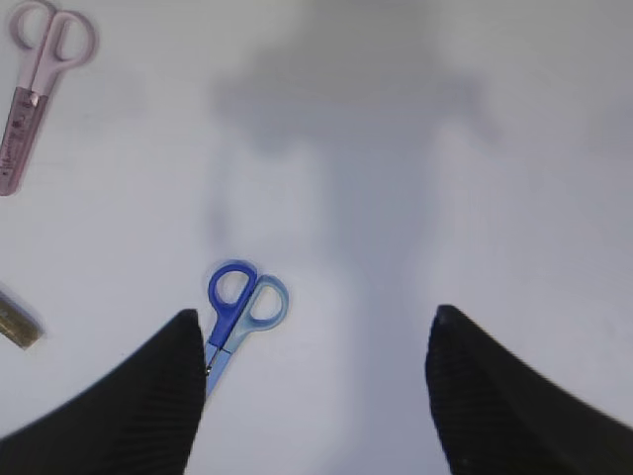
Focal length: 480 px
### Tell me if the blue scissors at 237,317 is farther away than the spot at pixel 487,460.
yep

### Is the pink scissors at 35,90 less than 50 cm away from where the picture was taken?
yep

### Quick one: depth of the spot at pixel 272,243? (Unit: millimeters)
316 mm

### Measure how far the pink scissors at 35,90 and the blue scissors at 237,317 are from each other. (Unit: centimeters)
19.1 cm

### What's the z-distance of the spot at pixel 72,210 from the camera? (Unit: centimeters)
31.5 cm

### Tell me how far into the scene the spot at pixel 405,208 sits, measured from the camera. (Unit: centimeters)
31.4 cm

